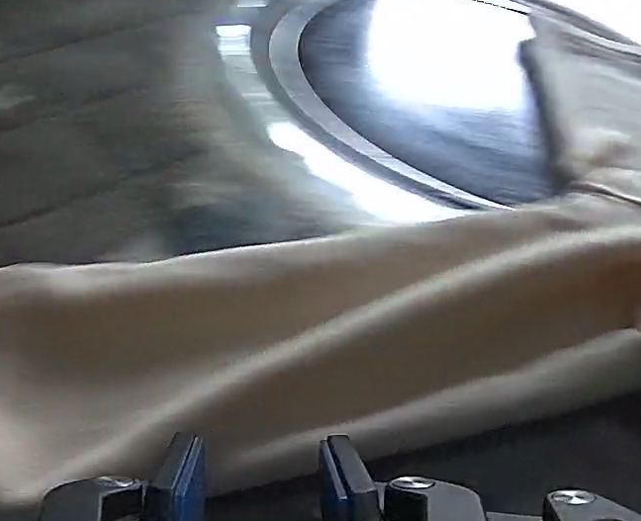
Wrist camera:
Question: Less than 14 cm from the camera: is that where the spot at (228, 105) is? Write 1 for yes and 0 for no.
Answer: 0

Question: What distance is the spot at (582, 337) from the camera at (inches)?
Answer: 9.1 in

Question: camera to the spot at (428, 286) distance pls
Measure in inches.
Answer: 8.4 in

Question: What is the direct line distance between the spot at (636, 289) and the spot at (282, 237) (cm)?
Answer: 12.5 cm

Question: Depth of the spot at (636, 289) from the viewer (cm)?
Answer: 23.9 cm

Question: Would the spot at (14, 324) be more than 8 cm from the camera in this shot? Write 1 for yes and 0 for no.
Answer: 1

